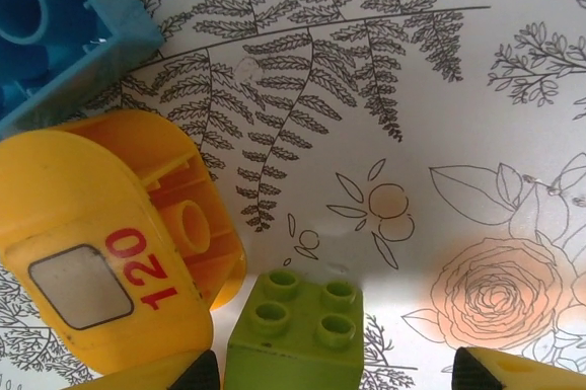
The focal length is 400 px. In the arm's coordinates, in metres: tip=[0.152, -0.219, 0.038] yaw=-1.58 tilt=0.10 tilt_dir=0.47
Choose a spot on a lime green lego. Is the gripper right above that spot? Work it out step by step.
Lime green lego: at (297, 343)
Going straight down, the gripper lands at: (334, 366)
Offset right in the picture ≈ -0.009 m
Offset up in the picture ≈ 0.006 m
Picture right, in the arm's axes = (cos(yaw), sin(yaw)) = (cos(-1.58), sin(-1.58)) = (-0.009, -1.000)
Picture up, in the arm's axes = (-sin(yaw), cos(yaw)) = (1.000, -0.009)
Move = offset right · picture right + offset up · picture up = -0.009 · (-0.009, -1.000) + 0.006 · (1.000, -0.009) = (0.006, 0.009) m
Target = tip + move = (0.152, -0.219) + (0.006, 0.009) = (0.158, -0.210) m
Distance to move = √(0.006² + 0.009²) = 0.011 m
Lined up (within 0.02 m)? 0.011 < 0.02, so yes
